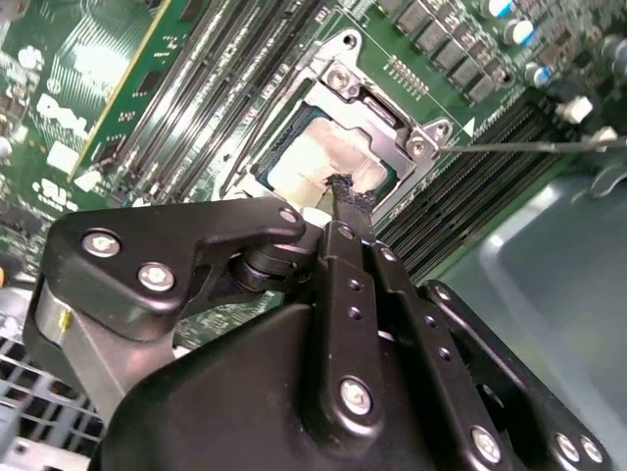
Quick one: depth of the surface at (40,402), in cm? Answer: 22.3 centimetres
does the free locking lever at (529,147) exceed 30 centimetres in distance from the camera
(yes/no) Answer: no
Tell me the distance between the camera and the surface at (350,133). Measure in cm. Answer: 16.5 centimetres
Checking: how far is the surface at (226,133) from my camera right now, in cm? Answer: 16.7 centimetres
How far back from the lens is the surface at (91,259), in cm? Answer: 6.6 centimetres
